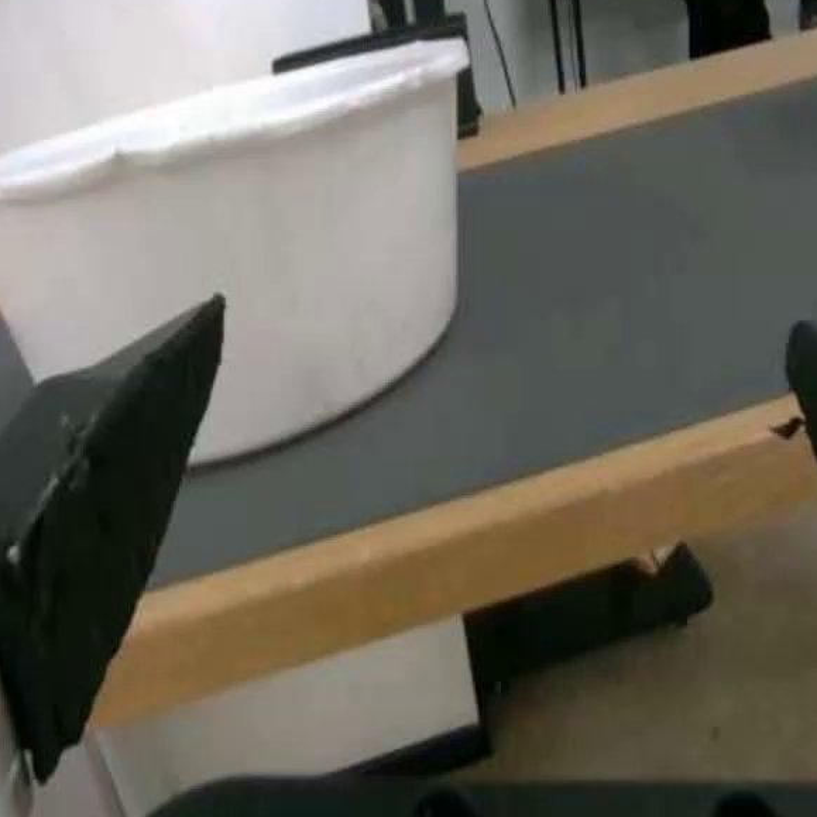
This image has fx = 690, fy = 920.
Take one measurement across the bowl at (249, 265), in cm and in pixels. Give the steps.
Physical size ≈ 17.8 cm
Opposite edges: (12, 334), (457, 205)
Size in the image = √((457 − 12)² + (334 − 205)²) = 463 px
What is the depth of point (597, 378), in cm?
26.6
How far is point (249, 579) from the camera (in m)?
0.218
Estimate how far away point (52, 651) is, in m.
0.080
